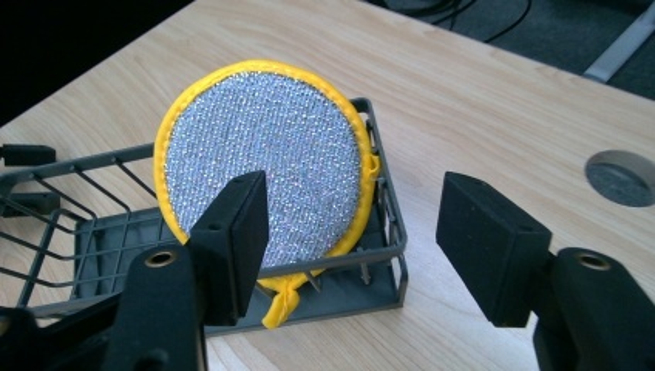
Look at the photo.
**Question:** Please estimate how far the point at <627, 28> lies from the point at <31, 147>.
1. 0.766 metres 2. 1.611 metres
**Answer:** 2. 1.611 metres

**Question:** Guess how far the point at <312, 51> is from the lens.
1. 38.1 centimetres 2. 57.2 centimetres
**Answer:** 1. 38.1 centimetres

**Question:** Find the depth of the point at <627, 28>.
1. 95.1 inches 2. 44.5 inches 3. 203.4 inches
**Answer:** 2. 44.5 inches

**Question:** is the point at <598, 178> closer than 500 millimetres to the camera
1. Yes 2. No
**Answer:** 1. Yes

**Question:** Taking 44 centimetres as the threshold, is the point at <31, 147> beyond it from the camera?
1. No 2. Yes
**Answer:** 1. No

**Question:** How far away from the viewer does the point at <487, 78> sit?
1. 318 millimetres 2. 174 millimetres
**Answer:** 1. 318 millimetres

